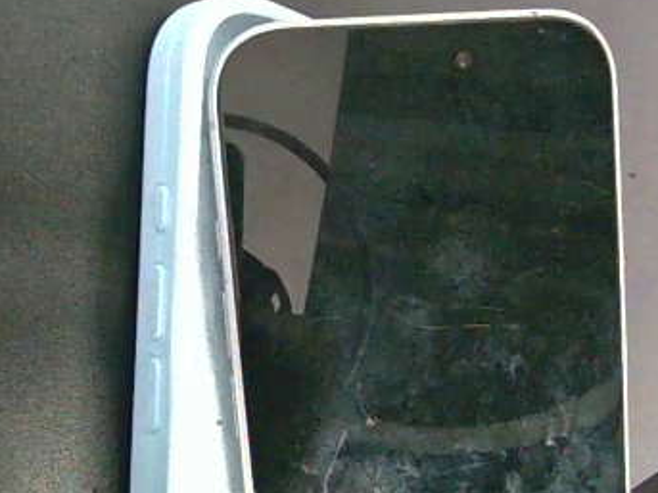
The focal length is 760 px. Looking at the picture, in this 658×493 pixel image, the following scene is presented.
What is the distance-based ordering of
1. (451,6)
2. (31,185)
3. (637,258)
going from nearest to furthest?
1. (31,185)
2. (451,6)
3. (637,258)

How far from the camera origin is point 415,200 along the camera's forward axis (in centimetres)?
12.7

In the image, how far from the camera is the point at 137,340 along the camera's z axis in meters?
0.117

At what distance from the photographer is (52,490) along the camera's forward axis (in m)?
0.108

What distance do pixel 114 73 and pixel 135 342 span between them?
0.042 metres

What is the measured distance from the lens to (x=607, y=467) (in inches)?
5.48

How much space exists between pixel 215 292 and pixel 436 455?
0.048 m

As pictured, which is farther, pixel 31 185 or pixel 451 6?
pixel 451 6

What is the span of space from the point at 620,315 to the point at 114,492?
9.3 cm

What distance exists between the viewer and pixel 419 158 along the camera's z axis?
0.416 feet

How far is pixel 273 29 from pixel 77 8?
0.030 metres

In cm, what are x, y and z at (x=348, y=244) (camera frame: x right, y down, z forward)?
(0.3, 0.0, 12.5)

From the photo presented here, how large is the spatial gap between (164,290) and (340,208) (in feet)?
0.103

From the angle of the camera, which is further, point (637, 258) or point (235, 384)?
point (637, 258)

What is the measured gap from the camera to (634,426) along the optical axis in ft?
1.117

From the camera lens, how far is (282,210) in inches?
4.76

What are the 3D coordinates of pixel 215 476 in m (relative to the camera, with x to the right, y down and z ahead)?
(-0.018, 0.036, 0.116)

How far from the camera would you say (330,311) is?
0.407 feet

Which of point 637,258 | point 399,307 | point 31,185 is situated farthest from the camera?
point 637,258

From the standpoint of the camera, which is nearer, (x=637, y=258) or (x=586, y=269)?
(x=586, y=269)

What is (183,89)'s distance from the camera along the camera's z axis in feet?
0.378

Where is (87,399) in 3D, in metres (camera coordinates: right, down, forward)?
(-0.037, 0.024, 0.112)
